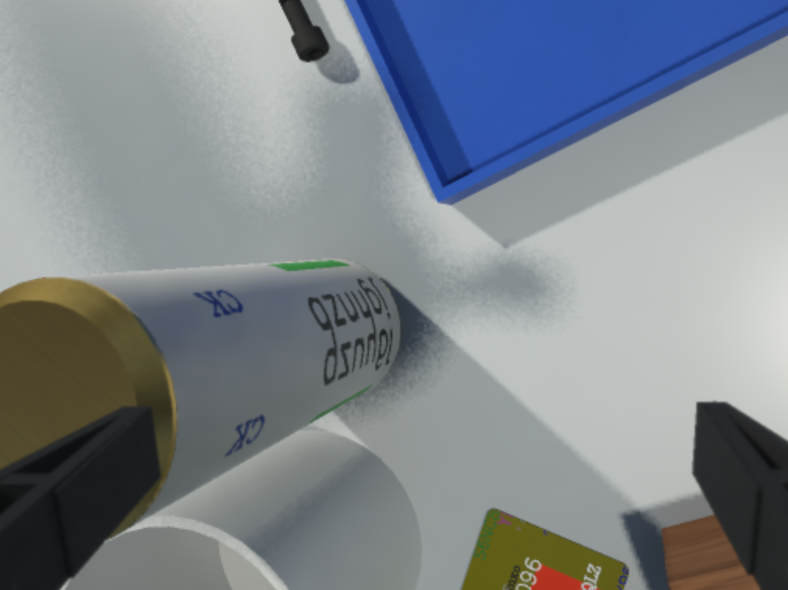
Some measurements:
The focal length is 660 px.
In the photo, the bolt is found to the left of the gripper.
Straight-line range from the fingertips to the mug: 115 millimeters.
The left/right displacement of the can relative to the tool tip is 50 millimeters to the left.
